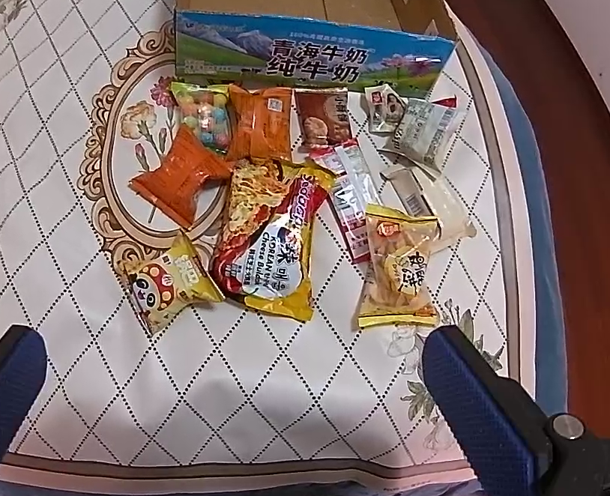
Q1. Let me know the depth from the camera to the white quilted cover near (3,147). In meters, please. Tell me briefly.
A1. Roughly 0.448 m.

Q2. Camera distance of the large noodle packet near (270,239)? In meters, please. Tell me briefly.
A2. Approximately 0.452 m.

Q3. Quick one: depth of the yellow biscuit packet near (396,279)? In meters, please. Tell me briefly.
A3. Estimated at 0.449 m.

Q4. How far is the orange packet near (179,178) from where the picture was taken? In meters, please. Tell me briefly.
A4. Around 0.459 m.

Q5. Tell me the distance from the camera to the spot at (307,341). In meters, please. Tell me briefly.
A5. Roughly 0.460 m.

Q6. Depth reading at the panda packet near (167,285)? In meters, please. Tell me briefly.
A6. It's 0.421 m away.

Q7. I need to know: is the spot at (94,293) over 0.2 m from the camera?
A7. Yes.

